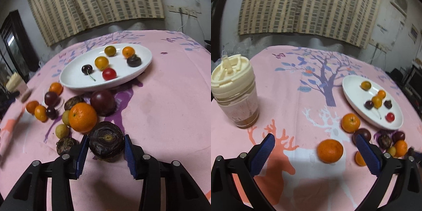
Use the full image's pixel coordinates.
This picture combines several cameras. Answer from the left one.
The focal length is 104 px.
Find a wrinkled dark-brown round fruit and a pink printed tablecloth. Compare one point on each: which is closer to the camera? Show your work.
Wrinkled dark-brown round fruit: at (106, 143), depth ≈ 10.5 cm
Pink printed tablecloth: at (173, 106), depth ≈ 14.0 cm
Depths: 10.5 < 14.0
Closer to the camera: wrinkled dark-brown round fruit
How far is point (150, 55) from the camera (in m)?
0.203
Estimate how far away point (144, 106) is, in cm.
15.9
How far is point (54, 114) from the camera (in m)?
0.199
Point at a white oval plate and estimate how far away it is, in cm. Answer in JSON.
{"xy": [75, 81], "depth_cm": 25.8}
